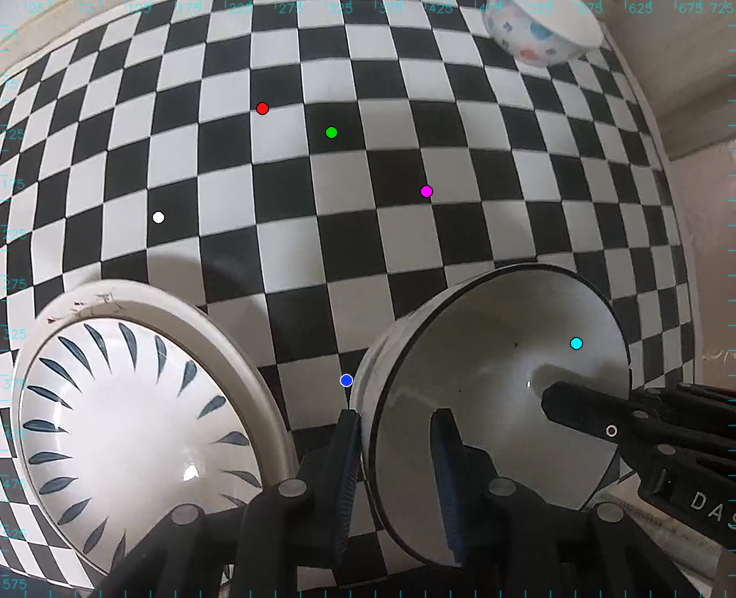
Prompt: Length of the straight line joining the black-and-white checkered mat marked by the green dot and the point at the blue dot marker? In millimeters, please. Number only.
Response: 168

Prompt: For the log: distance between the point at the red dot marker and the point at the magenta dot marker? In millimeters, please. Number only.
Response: 132

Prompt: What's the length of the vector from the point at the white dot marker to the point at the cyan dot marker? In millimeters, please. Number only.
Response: 252

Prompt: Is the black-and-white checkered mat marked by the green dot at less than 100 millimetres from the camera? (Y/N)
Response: N

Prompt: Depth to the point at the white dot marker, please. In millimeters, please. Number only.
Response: 207

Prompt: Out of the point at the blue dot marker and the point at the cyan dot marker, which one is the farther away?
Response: point at the blue dot marker

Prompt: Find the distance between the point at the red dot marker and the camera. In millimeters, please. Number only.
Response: 223

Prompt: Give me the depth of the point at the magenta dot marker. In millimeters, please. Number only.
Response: 237

